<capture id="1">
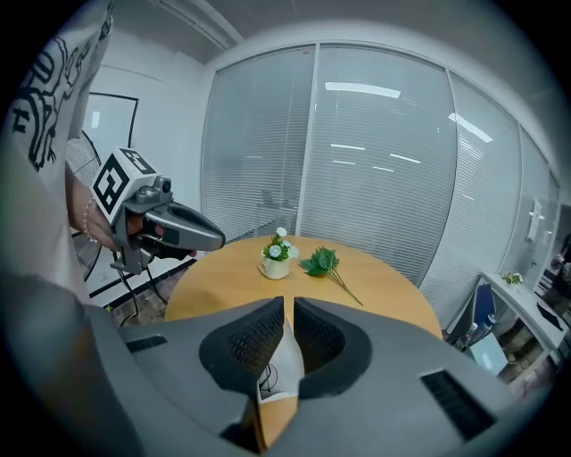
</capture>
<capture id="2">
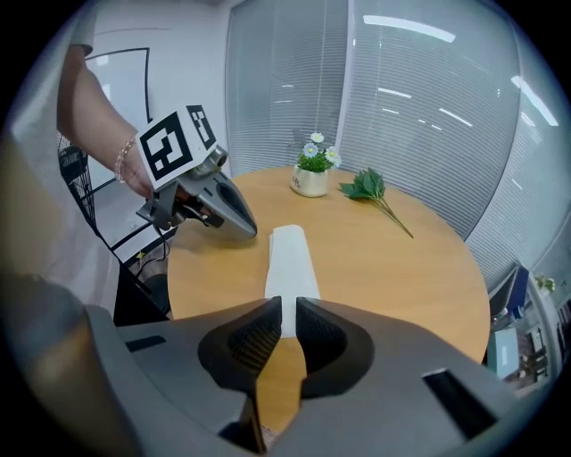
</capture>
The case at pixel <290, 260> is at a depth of 19.5 cm.
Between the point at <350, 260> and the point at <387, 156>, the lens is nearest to the point at <350, 260>.
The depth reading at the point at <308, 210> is 35.7 cm.
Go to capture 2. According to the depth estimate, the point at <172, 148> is 9.2 cm from the camera.
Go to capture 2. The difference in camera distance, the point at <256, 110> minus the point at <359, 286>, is 71.6 cm.
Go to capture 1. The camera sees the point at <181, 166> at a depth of 114.7 cm.
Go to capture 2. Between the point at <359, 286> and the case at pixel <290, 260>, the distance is 11.8 cm.
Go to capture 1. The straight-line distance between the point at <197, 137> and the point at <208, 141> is 19.0 cm.
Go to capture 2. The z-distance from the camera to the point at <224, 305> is 15.3 cm.
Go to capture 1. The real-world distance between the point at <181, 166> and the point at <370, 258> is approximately 190.9 cm.
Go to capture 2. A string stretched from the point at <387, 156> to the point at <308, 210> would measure 72.0 cm.
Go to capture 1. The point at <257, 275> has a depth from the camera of 50.3 cm.
